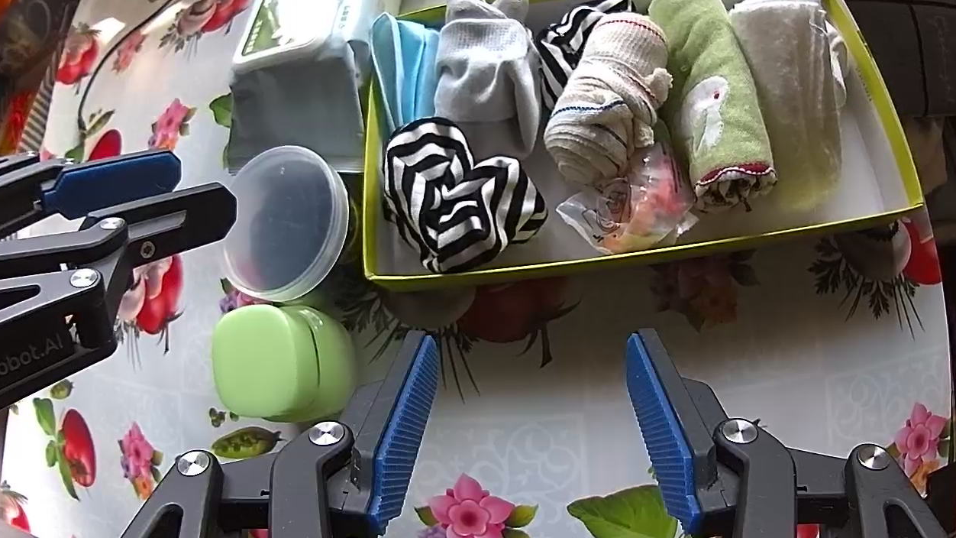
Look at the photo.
Operator: If a hook dragged the white towel located at (794, 53) horizontally until it lined up with the picture's centre, would it move right or left?
Robot: left
Operator: Would you be wrong to say the small plastic packet located at (641, 209) is in neither the centre nor the right of the picture?
Robot: yes
Operator: Taking x to grow rightward, would the offset dx = x_object - x_centre for the white towel located at (794, 53) be negative or positive?
Robot: positive
